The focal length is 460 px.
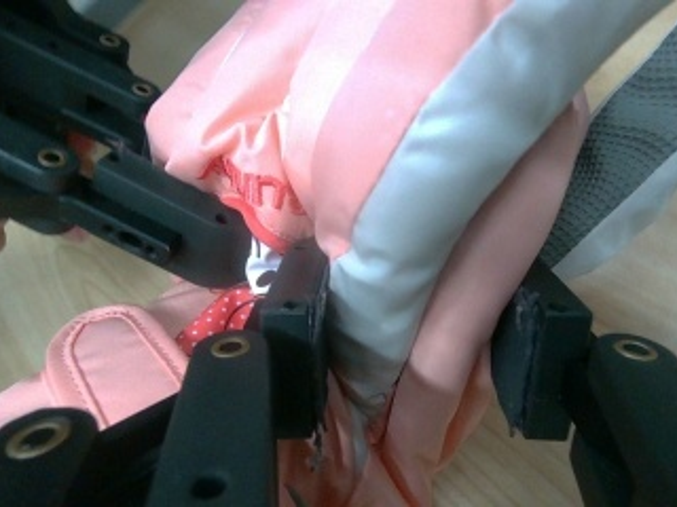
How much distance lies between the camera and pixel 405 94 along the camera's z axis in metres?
0.066

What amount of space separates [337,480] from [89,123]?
11.5 centimetres

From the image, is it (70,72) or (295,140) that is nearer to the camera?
(295,140)

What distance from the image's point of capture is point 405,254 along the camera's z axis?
7.4cm

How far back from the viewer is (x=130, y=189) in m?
0.100

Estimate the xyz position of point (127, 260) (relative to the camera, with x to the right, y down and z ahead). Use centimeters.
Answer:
(-11.3, 0.4, 25.1)

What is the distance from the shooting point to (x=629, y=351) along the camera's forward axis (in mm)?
67

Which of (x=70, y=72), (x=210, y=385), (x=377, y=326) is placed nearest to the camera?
(x=210, y=385)

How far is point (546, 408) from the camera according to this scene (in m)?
0.076

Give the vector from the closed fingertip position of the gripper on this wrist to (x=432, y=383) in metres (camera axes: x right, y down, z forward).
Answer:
(0.004, 0.016, -0.025)

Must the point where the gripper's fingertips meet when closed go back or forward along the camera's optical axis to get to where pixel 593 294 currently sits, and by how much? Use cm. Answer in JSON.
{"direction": "forward", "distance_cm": 4.6}

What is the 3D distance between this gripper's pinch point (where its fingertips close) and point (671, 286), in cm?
10.6

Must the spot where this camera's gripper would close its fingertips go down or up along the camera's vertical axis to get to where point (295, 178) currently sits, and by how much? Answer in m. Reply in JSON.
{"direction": "up", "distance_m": 0.023}

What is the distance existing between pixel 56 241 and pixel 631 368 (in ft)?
1.008

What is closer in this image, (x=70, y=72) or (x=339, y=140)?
(x=339, y=140)

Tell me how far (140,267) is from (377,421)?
0.617 ft

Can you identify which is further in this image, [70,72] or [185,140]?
[70,72]

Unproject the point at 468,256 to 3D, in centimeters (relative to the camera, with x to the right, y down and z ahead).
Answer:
(2.3, 0.1, 7.8)

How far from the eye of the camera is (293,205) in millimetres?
100

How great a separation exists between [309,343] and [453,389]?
0.107ft

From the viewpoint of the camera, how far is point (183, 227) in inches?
3.57

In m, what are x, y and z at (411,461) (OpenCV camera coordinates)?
(0.016, 0.044, 0.096)

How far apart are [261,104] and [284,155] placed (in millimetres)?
15

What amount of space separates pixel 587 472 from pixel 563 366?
16mm

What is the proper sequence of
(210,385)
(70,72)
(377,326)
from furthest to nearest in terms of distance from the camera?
(70,72), (377,326), (210,385)

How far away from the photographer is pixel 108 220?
0.102 meters

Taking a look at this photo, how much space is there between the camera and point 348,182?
0.076 meters
